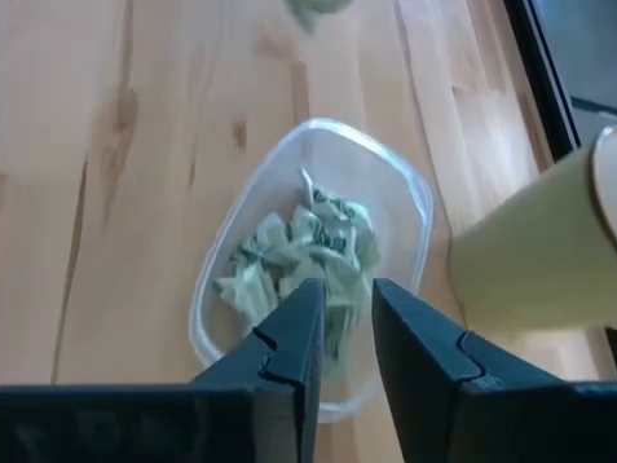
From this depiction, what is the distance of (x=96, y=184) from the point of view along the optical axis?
22.3cm

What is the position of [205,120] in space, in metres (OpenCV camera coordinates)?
(-0.063, -0.068, 0.259)

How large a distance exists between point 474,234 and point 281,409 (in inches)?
9.97

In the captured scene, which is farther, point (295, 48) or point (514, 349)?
point (295, 48)

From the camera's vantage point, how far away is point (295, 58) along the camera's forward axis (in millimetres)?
303

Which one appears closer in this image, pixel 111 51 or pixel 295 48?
pixel 111 51

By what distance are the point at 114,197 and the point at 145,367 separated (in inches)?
3.53

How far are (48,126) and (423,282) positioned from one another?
235mm

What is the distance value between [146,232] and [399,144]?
7.27 inches

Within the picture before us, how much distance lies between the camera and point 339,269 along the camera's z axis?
8.71 inches

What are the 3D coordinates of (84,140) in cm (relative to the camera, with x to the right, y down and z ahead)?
(-12.1, -4.9, 22.9)

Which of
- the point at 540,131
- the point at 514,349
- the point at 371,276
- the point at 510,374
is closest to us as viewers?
the point at 510,374

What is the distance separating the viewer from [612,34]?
2282mm

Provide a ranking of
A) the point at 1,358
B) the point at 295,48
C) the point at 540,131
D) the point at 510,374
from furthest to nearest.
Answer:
1. the point at 540,131
2. the point at 295,48
3. the point at 1,358
4. the point at 510,374

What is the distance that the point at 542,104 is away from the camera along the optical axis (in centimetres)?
37.8

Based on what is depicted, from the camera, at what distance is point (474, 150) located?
333mm

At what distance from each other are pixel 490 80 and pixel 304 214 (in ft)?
0.824

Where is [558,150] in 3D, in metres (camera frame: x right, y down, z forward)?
(0.218, -0.071, 0.360)

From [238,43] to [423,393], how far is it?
27.7 cm

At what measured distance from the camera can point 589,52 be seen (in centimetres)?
212.0

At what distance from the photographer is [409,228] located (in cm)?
24.9

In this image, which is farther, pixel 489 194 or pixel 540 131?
pixel 540 131

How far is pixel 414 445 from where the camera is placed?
78 millimetres
